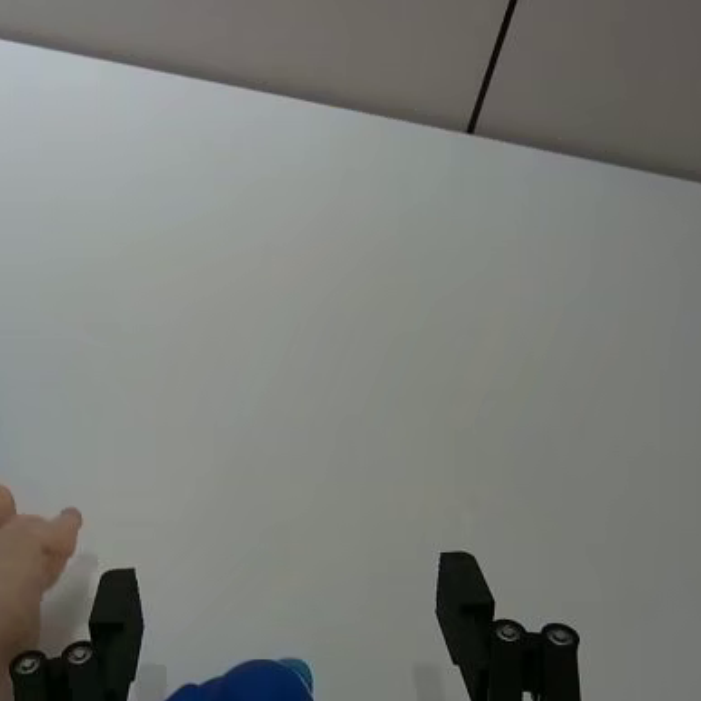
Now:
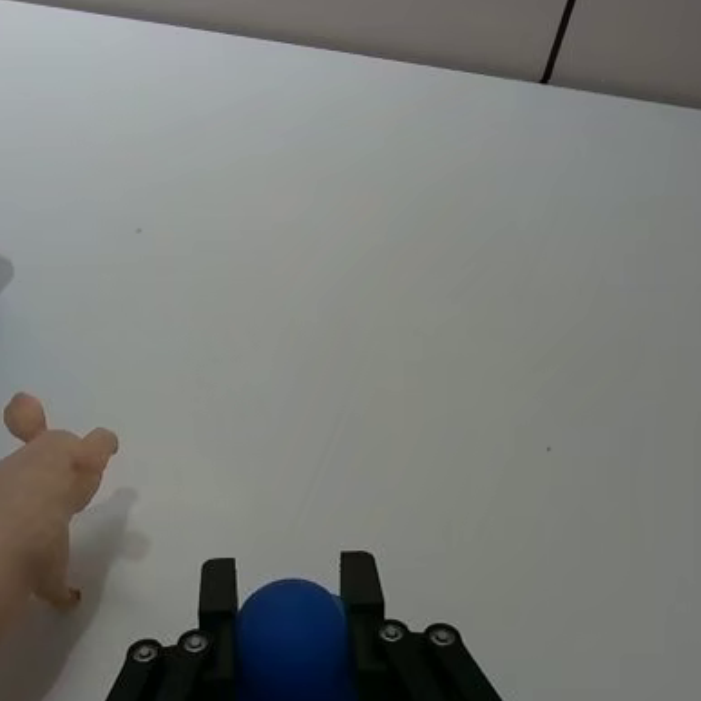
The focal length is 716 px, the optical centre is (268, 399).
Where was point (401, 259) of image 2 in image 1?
[339, 315]
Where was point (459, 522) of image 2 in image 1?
[395, 576]
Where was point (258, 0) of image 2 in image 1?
[199, 43]
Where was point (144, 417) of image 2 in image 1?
[101, 480]
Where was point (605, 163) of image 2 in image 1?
[525, 217]
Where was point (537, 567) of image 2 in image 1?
hidden
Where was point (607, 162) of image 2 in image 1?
[527, 215]
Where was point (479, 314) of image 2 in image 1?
[411, 369]
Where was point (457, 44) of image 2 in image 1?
[389, 92]
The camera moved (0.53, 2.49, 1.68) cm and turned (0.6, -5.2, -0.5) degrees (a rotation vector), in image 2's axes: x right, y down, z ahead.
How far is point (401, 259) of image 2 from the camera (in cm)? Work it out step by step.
Same point in image 1: (339, 315)
Lens distortion: small
With the camera's turn undone = (339, 315) rotated by (-0.6, 5.2, 0.5) degrees = (406, 322)
Disparity in y = 322 - 259 = 63 px
Pixels from centre = 322 - 399 = -77 px
Depth = (focal length * move down - pixels from centre * move ahead) / disparity = (716 * 2.49 - (-77) * 1.68) / 63 = (1782.84 - (-129.36)) / 63 = 1912.2 / 63 = 30.4 cm
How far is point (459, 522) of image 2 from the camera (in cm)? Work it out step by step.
Same point in image 1: (395, 576)
Lens distortion: small
With the camera's turn undone = (395, 576) rotated by (-0.6, 5.2, 0.5) degrees = (462, 589)
Disparity in y = 589 - 522 = 67 px
Pixels from centre = 589 - 399 = 190 px
Depth = (focal length * move down - pixels from centre * move ahead) / disparity = (716 * 2.49 - 190 * 1.68) / 67 = (1782.84 - 319.2) / 67 = 1463.64 / 67 = 21.8 cm
